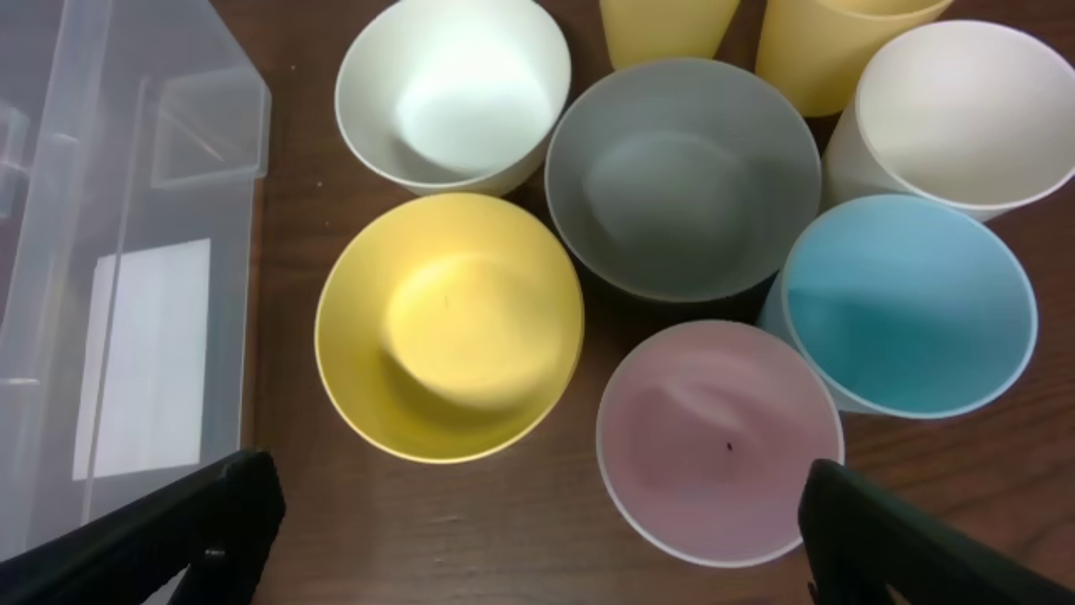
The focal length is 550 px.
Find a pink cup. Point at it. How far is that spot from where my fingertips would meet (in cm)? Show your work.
Where the fingertips would meet: pixel (531, 500), depth ≈ 9.5 cm
Pink cup: pixel (718, 419), depth ≈ 24.9 cm
Forward = object depth − fingertip depth = 24.9 − 9.5 = 15.4 cm
Right of the fingertips ≈ 8.5 cm
Down from the fingertips ≈ 2.0 cm
Straight-line distance = √(forward² + right² + down²) = √(15.4² + 8.5² + 2.0²) = 17.7 cm
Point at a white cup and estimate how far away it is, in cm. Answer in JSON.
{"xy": [454, 81], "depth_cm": 31.6}
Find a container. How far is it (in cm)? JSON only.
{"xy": [136, 93], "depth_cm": 31.3}
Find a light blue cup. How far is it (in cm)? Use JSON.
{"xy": [901, 305], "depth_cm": 23.0}
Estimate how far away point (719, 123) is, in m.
0.275
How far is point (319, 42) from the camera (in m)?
0.345
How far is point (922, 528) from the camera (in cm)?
6.8
